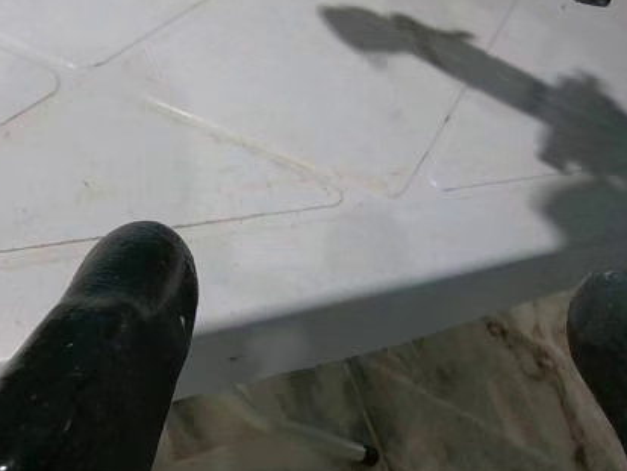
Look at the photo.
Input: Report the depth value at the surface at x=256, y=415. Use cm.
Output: 89.6 cm
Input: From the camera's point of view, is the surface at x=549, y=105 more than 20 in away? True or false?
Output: false
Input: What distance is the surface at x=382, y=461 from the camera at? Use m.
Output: 0.905 m
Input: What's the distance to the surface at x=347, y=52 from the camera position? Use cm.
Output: 25.2 cm
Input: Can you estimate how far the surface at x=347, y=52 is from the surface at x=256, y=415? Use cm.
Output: 73.5 cm
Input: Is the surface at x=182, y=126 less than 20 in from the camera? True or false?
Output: true
